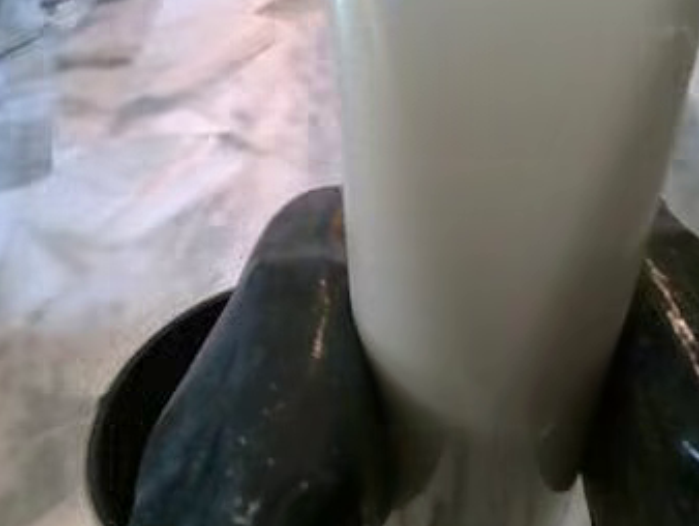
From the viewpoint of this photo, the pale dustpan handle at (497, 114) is 0.08m away.
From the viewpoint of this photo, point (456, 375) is 0.06m away.
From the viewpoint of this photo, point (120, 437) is 0.72m away.
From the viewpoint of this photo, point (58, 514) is 0.99m away.
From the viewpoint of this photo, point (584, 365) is 0.06m away.
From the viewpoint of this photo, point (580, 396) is 0.07m away.
